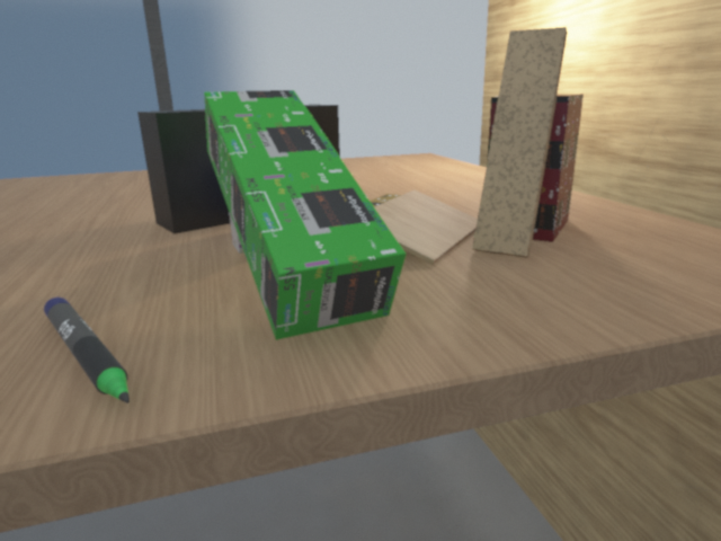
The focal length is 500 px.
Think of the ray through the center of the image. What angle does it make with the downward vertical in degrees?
70

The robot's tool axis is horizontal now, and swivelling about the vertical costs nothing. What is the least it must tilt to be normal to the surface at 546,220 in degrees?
0

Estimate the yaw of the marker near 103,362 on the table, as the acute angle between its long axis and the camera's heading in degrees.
41

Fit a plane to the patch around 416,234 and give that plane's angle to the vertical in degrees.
71

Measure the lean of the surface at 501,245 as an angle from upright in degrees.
23

